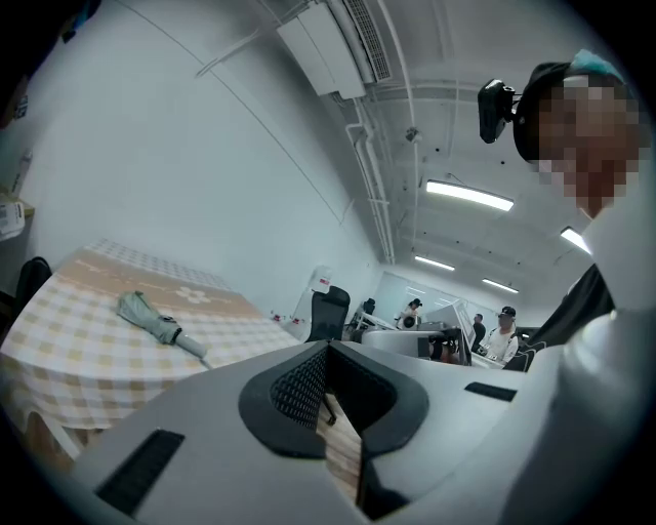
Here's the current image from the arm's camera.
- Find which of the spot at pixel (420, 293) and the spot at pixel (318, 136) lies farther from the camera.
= spot at pixel (420, 293)
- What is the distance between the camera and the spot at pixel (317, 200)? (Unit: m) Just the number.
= 1.89
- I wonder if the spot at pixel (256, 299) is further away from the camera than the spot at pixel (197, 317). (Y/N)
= Y
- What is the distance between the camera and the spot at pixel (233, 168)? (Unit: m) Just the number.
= 1.00
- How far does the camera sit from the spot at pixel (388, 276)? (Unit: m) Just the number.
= 4.67
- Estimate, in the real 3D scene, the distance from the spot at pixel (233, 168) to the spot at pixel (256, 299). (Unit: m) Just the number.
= 1.29
